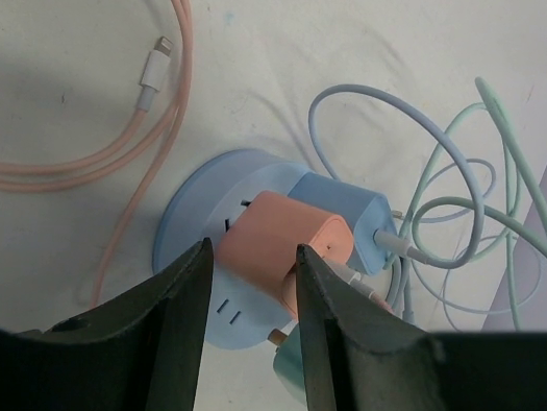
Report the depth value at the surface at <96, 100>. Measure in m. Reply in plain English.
0.153 m.

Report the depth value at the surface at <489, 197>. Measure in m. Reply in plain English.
0.529 m.

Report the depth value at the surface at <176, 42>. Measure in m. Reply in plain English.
0.168 m.

